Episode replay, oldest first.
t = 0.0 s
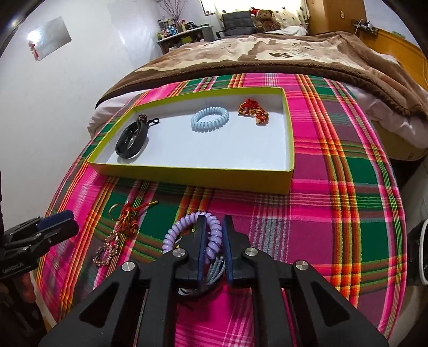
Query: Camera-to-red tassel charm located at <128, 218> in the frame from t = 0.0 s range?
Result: Estimated at 14.7 cm.
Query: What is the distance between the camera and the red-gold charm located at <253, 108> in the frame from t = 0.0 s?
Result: Maybe 20.7 cm.
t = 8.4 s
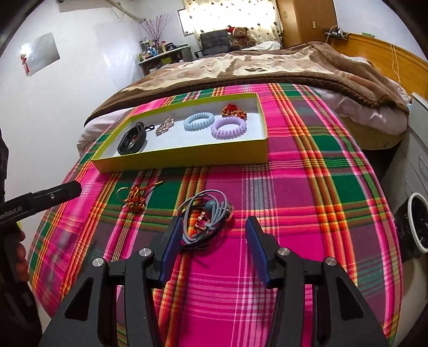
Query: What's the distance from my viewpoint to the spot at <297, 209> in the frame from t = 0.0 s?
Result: Maybe 12.4 cm.
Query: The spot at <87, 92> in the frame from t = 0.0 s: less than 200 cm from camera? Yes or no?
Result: yes
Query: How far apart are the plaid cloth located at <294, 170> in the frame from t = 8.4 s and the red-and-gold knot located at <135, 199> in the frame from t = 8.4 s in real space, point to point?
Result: Estimated: 17.7 cm.
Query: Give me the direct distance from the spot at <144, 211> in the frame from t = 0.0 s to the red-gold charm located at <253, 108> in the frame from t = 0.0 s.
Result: About 18.9 cm apart.
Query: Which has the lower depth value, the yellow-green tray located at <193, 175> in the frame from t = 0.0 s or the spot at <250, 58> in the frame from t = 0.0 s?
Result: It's the yellow-green tray located at <193, 175> in the frame from t = 0.0 s.
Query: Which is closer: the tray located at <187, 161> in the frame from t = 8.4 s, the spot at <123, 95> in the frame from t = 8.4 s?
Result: Looks like the tray located at <187, 161> in the frame from t = 8.4 s.
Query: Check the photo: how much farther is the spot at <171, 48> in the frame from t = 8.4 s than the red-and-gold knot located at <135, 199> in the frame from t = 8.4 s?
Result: By about 169.3 cm.
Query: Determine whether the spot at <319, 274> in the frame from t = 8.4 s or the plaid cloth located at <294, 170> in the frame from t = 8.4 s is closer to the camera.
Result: The spot at <319, 274> in the frame from t = 8.4 s, it seems.
